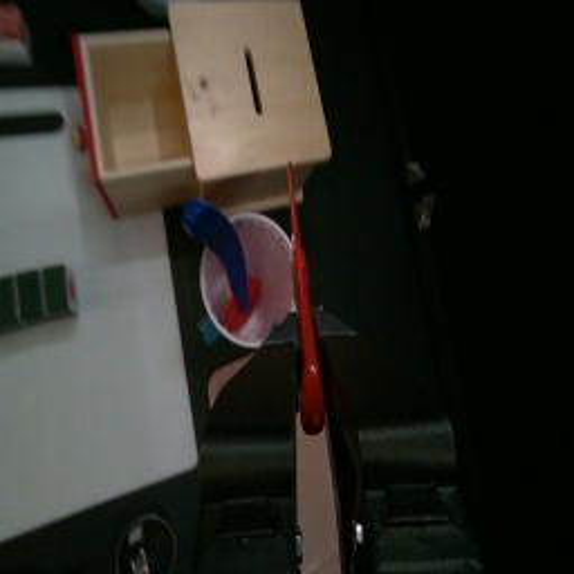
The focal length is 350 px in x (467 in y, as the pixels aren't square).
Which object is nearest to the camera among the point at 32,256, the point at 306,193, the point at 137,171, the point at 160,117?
the point at 137,171

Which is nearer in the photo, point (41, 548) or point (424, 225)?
point (41, 548)

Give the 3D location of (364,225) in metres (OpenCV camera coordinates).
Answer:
(0.109, -0.068, 0.512)

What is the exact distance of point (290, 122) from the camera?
0.375 metres

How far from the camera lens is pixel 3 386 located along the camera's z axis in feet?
1.178

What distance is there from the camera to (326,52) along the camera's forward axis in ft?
1.717

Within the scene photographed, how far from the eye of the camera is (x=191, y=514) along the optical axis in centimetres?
40.1

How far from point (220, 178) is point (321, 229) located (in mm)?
181

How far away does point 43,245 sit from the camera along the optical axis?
38.4 centimetres

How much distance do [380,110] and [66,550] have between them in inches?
22.95

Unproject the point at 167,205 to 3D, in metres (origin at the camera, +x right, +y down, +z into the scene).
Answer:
(-0.148, -0.075, 0.422)

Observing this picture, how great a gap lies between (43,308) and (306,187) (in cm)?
32.7

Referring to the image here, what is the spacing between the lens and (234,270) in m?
0.374

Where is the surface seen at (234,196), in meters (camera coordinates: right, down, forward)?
(-0.064, -0.080, 0.410)

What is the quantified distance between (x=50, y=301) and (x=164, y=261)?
0.398 feet

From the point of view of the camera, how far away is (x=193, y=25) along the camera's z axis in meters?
0.353

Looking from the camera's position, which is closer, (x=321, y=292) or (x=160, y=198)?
(x=160, y=198)

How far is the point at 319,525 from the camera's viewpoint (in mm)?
441

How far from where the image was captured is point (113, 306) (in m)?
0.400

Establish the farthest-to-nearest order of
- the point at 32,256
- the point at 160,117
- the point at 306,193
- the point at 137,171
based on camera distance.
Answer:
the point at 306,193 > the point at 160,117 > the point at 32,256 > the point at 137,171

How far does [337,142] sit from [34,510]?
49.4 cm

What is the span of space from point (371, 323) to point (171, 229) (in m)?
0.284

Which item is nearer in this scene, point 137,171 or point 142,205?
point 137,171
